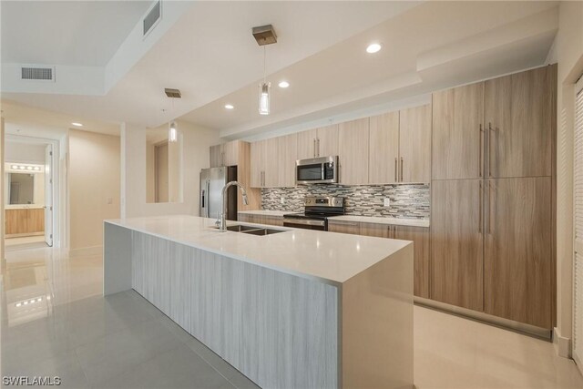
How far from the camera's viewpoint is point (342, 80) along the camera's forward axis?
125 inches

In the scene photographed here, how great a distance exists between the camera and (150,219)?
3.04 meters

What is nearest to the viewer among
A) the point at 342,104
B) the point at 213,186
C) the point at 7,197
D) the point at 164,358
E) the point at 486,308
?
the point at 164,358

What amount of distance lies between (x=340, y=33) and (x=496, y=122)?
1.67 m

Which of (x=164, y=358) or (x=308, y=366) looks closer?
(x=308, y=366)

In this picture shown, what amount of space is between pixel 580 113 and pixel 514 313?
1.67 meters

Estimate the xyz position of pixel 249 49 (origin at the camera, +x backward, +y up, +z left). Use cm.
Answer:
(-206, 117, 34)

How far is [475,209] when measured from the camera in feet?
7.95

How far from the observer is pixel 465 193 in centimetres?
247

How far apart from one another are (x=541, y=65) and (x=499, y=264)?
195cm

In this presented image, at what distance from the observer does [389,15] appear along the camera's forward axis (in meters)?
1.63

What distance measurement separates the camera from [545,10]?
1959mm

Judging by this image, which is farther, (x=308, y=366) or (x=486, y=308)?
(x=486, y=308)

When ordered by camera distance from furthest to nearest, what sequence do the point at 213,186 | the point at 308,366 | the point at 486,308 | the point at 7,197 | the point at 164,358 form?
1. the point at 7,197
2. the point at 213,186
3. the point at 486,308
4. the point at 164,358
5. the point at 308,366

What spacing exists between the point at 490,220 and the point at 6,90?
17.3ft

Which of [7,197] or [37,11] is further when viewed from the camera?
[7,197]

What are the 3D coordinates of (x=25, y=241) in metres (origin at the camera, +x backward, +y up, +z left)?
(-6.38, -1.19, 6.68)

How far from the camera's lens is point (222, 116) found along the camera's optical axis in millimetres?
4629

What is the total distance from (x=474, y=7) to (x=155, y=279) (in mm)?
3733

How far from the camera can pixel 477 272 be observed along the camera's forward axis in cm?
240

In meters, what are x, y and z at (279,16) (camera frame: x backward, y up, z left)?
(-1.68, 1.17, 0.08)

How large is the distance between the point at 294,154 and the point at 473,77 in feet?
8.33

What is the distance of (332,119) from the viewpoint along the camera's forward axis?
4.21m
